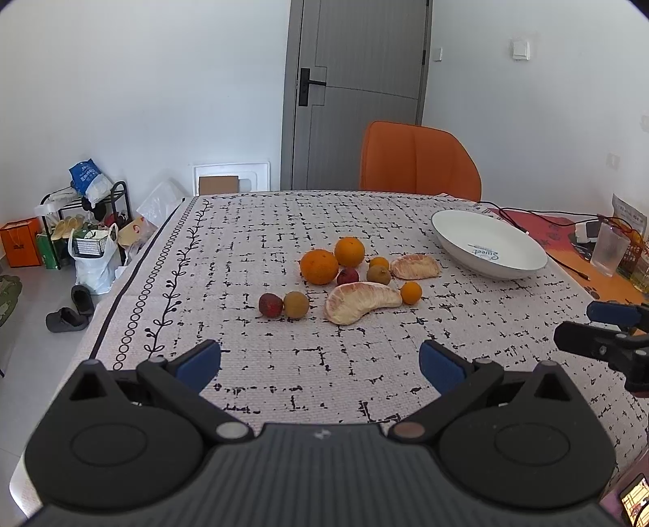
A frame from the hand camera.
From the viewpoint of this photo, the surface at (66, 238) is 137.8 centimeters away.
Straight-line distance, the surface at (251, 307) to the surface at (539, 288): 40.8 centimeters.
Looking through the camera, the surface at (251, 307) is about 30.2 centimeters away.
